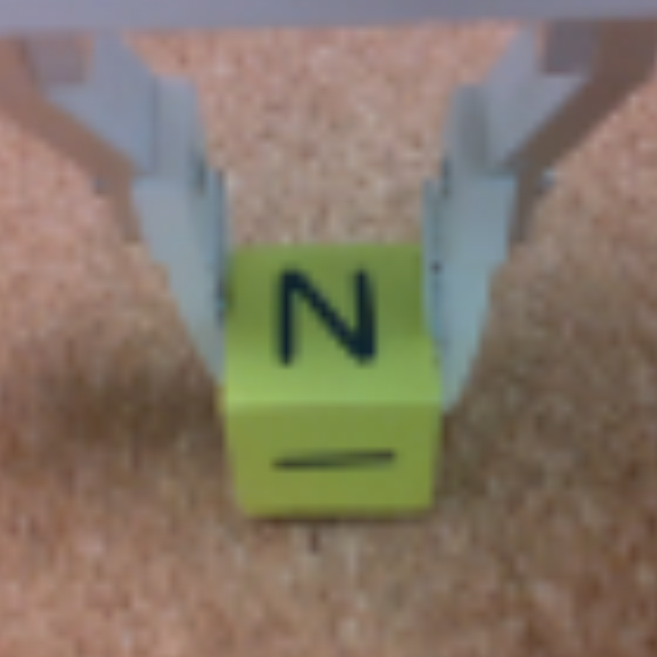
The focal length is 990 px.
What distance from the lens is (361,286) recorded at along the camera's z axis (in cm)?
17.0

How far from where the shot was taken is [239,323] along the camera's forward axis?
0.169m

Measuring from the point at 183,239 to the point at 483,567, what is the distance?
81 millimetres

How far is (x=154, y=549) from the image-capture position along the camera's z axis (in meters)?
0.185

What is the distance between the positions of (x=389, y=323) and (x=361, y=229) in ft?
0.230

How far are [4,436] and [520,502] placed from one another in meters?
0.103

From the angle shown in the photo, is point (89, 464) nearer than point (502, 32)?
Yes

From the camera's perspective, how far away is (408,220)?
0.770 feet

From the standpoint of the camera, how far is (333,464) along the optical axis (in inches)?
6.99

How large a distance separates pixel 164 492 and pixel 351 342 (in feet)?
0.174

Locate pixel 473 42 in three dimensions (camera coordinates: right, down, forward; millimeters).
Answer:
(41, -80, 277)

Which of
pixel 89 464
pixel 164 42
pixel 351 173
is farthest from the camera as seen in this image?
pixel 164 42

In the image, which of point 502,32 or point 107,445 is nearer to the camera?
point 107,445

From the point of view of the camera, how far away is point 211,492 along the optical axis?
0.192m

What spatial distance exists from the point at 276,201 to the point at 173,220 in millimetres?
91

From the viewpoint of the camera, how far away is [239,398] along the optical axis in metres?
0.163

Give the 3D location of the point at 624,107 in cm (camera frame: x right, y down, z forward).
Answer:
(7.7, -5.8, 25.8)

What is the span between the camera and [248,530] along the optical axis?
18.6 cm

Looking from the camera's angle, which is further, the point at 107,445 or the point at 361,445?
the point at 107,445

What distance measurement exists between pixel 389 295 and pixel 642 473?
6.4cm

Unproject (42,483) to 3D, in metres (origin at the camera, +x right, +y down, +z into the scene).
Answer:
(-0.055, 0.030, 0.194)

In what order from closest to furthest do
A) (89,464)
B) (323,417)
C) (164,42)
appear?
(323,417) < (89,464) < (164,42)

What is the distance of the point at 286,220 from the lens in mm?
235
